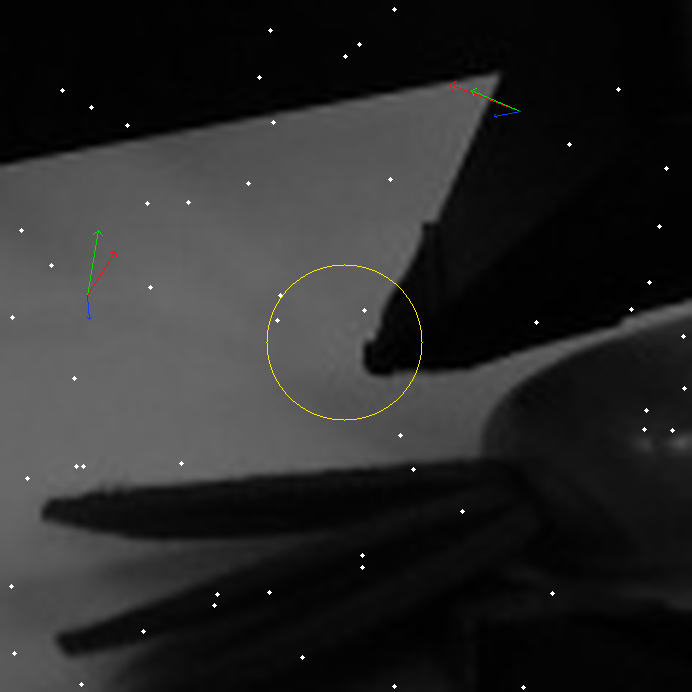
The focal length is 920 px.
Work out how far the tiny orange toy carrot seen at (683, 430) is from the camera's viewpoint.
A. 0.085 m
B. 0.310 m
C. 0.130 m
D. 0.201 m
C.
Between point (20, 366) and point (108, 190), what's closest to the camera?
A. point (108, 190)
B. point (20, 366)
B.
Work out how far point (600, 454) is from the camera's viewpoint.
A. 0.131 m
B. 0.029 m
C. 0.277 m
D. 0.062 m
A.
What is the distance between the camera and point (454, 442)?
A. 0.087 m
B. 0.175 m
B.
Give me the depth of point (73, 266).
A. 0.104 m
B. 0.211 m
B.
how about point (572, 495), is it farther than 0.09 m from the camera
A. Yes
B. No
A.
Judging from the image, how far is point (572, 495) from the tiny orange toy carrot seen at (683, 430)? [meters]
0.015 m
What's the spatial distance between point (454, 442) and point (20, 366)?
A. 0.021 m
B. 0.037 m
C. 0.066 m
C.
